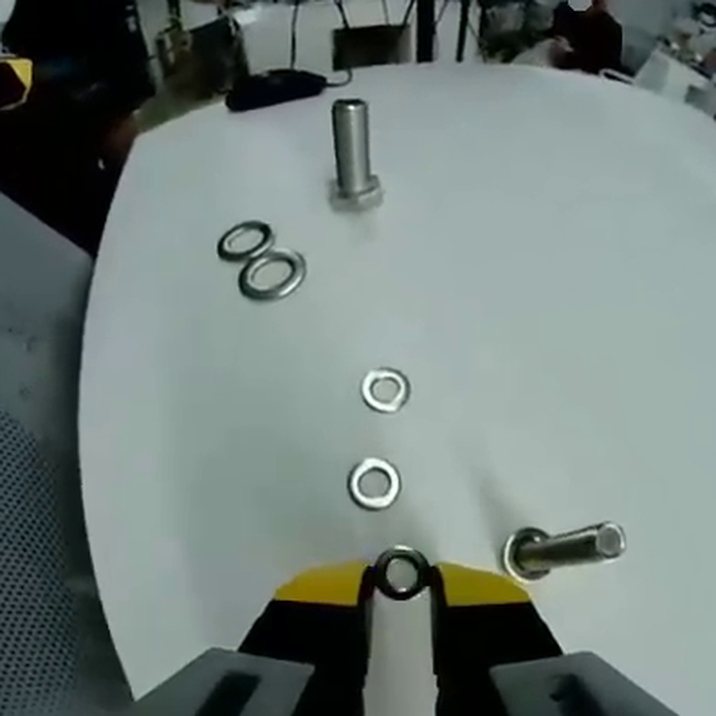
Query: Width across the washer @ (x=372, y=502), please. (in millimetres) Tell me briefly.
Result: I'd say 19 millimeters.
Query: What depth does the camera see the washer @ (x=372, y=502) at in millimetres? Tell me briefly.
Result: 137 millimeters.
